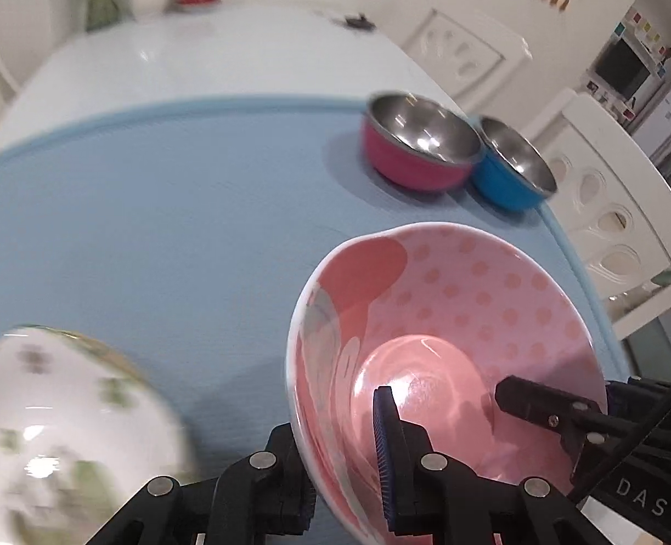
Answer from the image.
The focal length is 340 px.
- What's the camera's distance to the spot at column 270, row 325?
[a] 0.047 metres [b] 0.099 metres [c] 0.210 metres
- c
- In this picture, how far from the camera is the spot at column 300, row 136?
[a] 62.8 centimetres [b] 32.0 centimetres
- b
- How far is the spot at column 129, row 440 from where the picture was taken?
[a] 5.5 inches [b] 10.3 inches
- a
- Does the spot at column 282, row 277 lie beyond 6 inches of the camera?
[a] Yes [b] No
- a
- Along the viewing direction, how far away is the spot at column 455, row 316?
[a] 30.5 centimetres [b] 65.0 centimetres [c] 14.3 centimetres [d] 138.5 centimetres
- c
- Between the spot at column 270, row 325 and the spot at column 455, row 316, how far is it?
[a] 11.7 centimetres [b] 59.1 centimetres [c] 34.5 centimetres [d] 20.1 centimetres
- a
